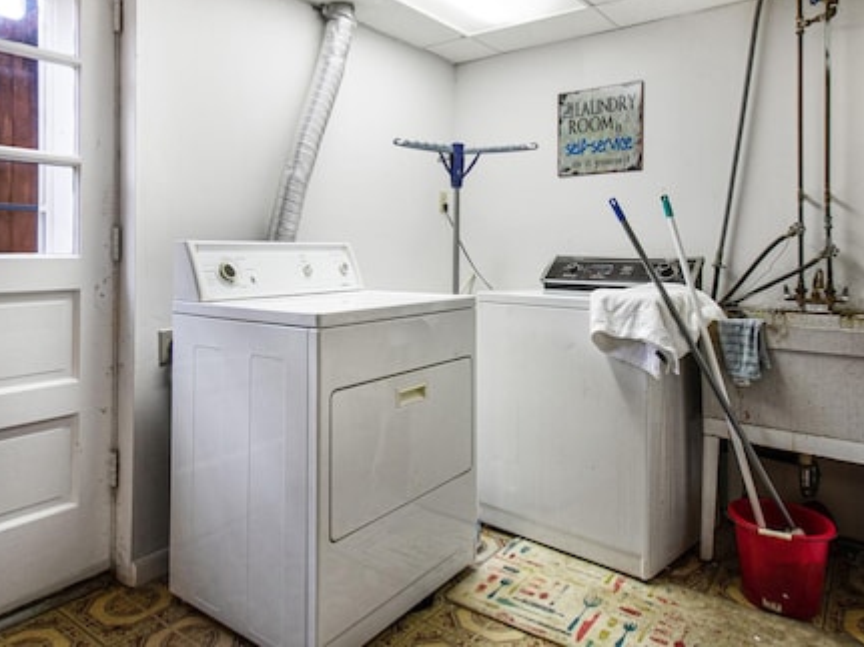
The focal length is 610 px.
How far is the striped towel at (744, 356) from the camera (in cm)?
213.3
